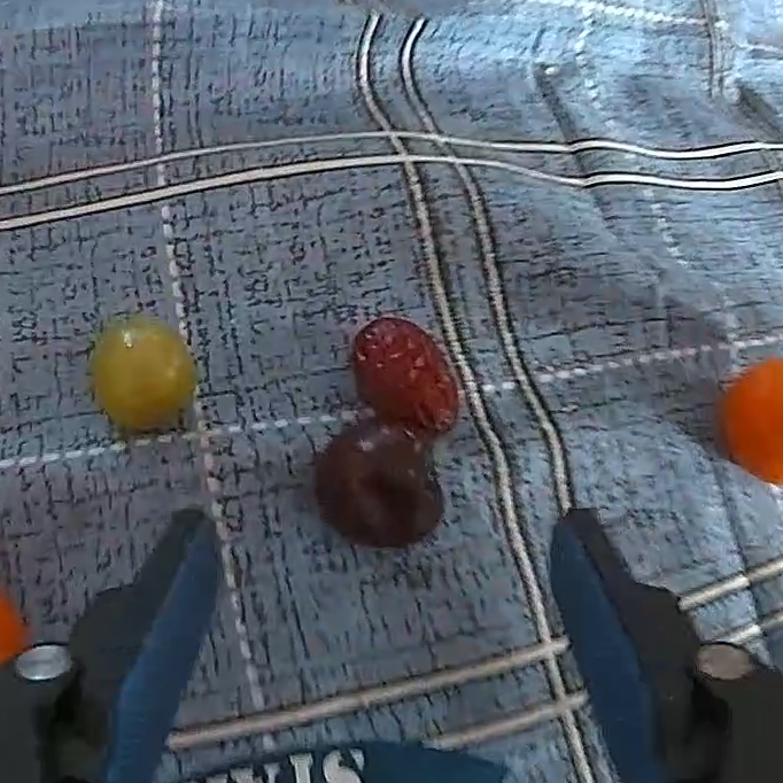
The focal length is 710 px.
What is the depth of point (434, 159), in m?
0.204
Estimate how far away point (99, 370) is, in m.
0.152
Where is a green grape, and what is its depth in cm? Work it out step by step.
Location: (144, 370)
Edges: (134, 315), (151, 435)
Span in pixels = sqrt((151 - 134)^2 + (435 - 315)^2) = 121 px
Physical span ≈ 2.8 cm
Distance = focal length * physical span / span in pixels = 710 * 2.8 / 121 = 16.4 cm
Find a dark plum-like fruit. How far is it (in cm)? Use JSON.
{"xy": [379, 485], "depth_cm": 14.6}
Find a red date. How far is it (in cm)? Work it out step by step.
Location: (404, 376)
Edges: (377, 318), (429, 439)
Span in pixels = sqrt((429 - 377)^2 + (439 - 318)^2) = 132 px
Physical span ≈ 3.2 cm
Distance = focal length * physical span / span in pixels = 710 * 3.2 / 132 = 17.2 cm
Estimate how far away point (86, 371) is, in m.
0.166
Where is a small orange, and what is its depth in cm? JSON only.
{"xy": [777, 419], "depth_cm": 16.8}
